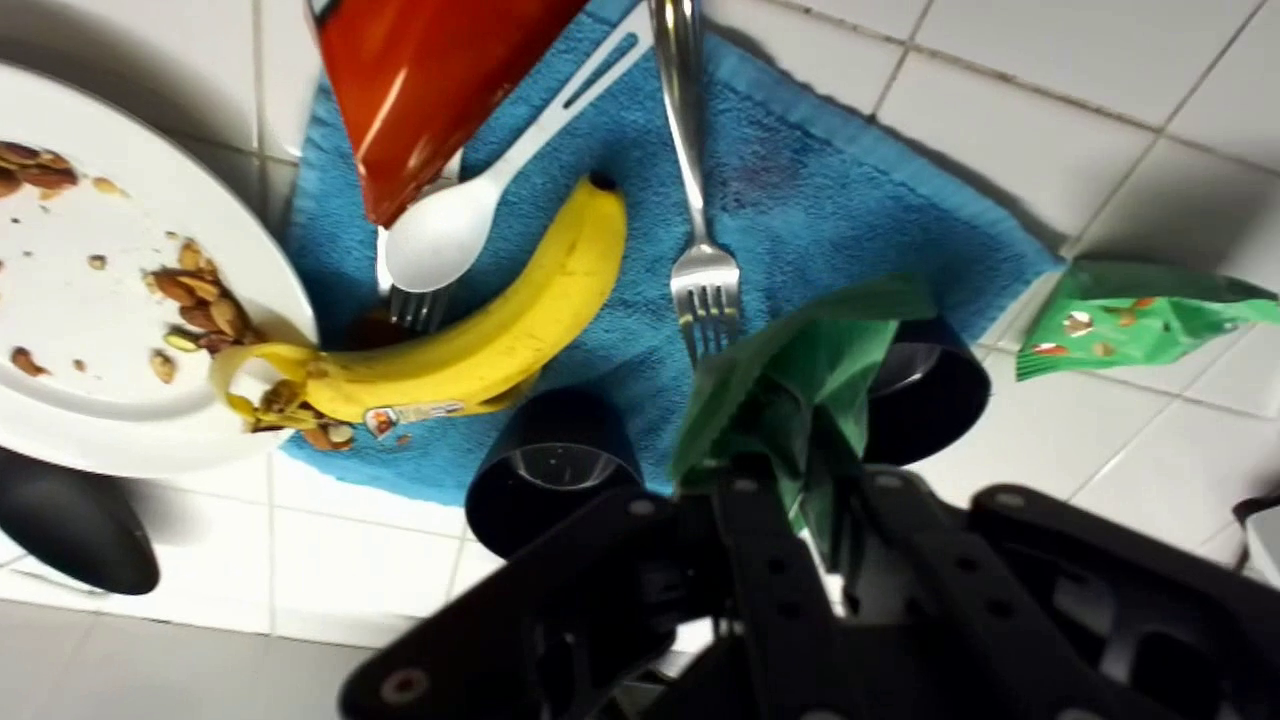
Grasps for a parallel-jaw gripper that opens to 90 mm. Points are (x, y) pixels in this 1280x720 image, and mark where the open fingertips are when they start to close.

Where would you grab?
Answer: [[444, 419], [550, 473]]

